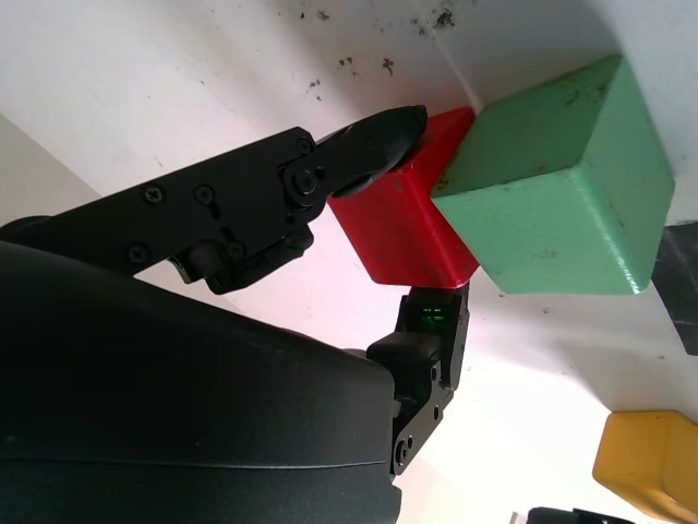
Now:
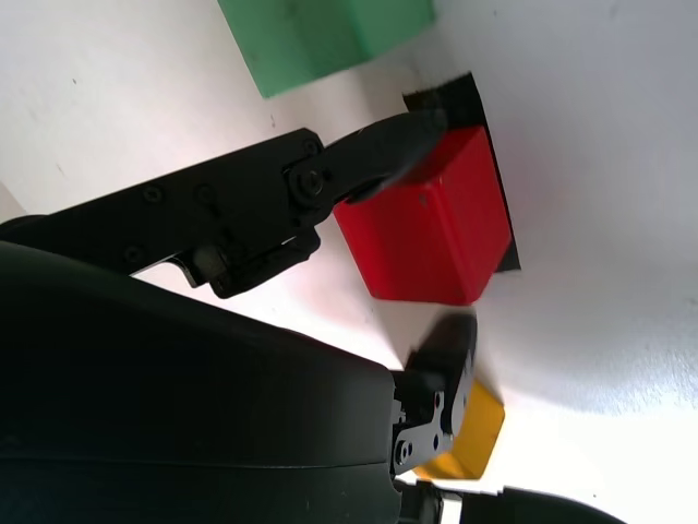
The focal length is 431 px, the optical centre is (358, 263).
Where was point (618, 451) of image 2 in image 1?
out of view
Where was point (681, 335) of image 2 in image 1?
out of view
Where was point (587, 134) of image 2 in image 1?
out of view
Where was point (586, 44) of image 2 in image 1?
out of view
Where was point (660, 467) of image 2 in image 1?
out of view
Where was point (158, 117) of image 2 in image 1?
[329, 231]
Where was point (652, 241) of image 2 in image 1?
out of view
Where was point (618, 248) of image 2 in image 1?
out of view
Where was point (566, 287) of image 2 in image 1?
out of view
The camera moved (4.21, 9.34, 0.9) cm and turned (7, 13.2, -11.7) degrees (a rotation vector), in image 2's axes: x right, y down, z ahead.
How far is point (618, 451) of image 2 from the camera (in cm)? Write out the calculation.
Same point in image 1: out of view, so can't triangulate
Depth: about 21.9 cm
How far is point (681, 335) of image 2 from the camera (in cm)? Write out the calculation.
Same point in image 1: out of view, so can't triangulate
Depth: about 16.5 cm
